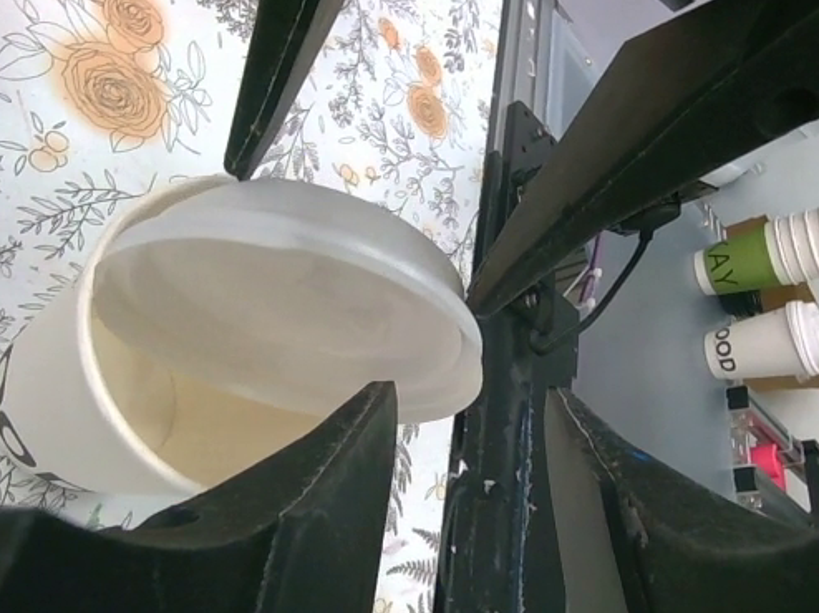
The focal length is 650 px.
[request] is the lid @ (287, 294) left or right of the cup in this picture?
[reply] left
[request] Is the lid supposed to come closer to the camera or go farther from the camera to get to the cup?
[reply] farther
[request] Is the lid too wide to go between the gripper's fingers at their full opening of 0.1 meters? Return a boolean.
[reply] False
